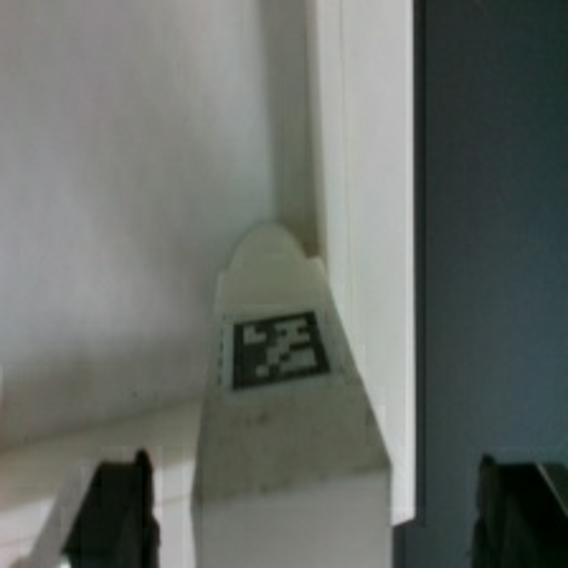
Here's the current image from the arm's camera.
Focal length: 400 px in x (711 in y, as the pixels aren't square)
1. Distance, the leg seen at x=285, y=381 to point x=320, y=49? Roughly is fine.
Somewhere around 6 centimeters.
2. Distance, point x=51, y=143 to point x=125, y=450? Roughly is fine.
Somewhere around 6 centimeters.
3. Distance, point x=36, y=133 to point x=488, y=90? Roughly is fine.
Somewhere around 16 centimeters.
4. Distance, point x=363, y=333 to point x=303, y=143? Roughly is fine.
Somewhere around 4 centimeters.
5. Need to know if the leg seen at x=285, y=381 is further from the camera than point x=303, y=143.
no
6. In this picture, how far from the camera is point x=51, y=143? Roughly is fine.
Approximately 14 centimeters.
